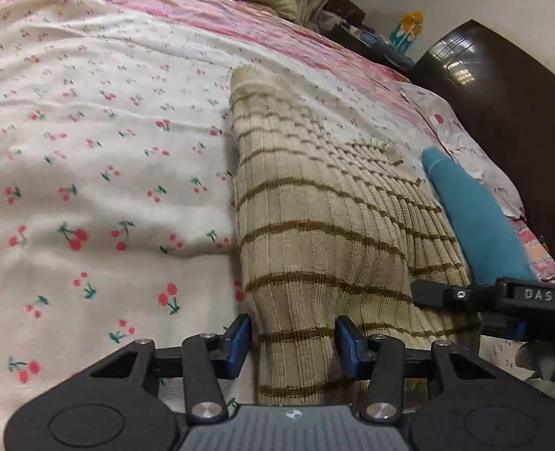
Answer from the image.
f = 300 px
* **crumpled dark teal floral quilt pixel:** Not in view
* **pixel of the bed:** 92,184
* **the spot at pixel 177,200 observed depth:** 19.0 cm
